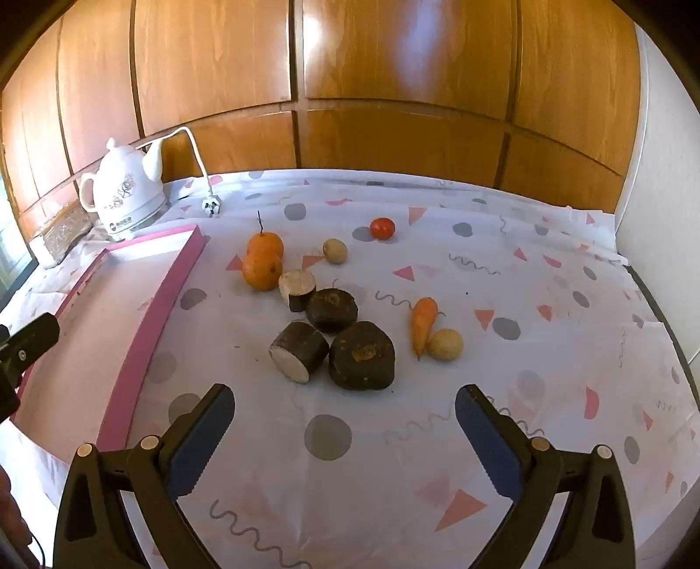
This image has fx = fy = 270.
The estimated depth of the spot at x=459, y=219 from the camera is 13.1 inches.
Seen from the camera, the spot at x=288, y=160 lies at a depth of 17.9 inches.
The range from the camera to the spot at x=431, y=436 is 6.0 inches.
